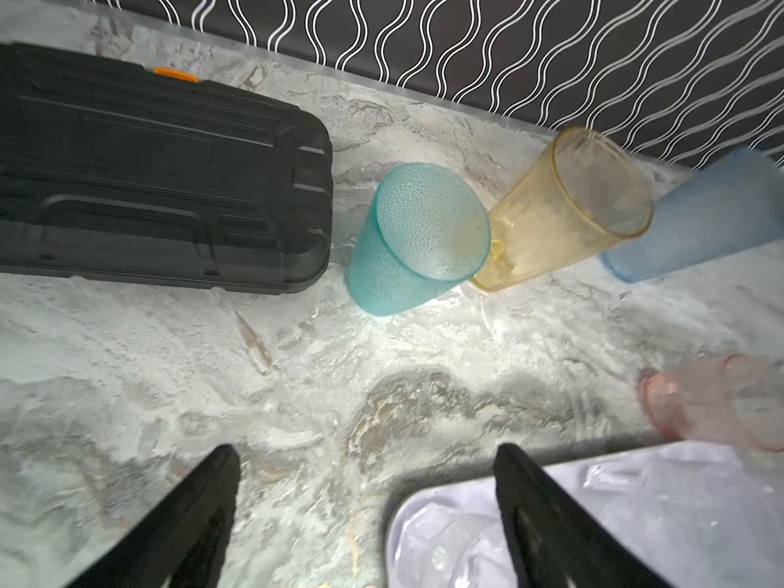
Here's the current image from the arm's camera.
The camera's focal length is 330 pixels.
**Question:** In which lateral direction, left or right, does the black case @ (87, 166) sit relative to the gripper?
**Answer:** Left, no doubt.

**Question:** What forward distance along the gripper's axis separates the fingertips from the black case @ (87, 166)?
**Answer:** Approx. 14.6 cm.

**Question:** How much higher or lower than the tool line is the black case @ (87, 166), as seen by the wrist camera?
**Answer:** Jog 5.4 cm up.

